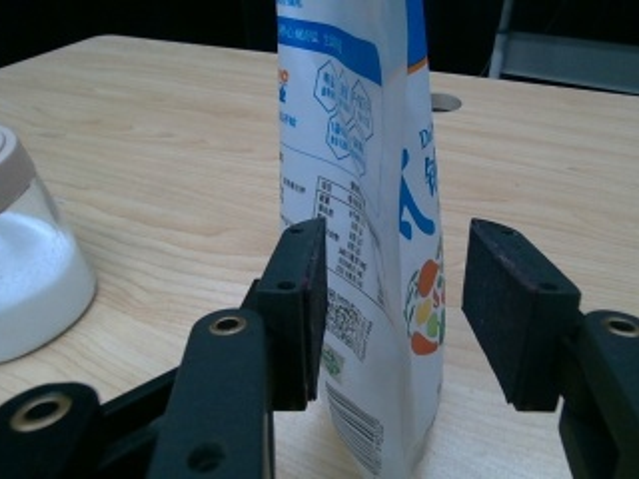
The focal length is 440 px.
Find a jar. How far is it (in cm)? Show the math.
Position in the image: (16, 276)
Endpoints: (16, 138), (16, 356)
Size in pixels = 356 − 138 = 218 px
Real size ≈ 10.4 cm
Depth = focal length × real size ÷ size in pixels = 440 × 10.4 ÷ 218 = 21.0 cm
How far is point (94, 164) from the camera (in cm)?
35.8
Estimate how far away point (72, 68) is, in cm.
54.4
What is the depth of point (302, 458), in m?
0.173
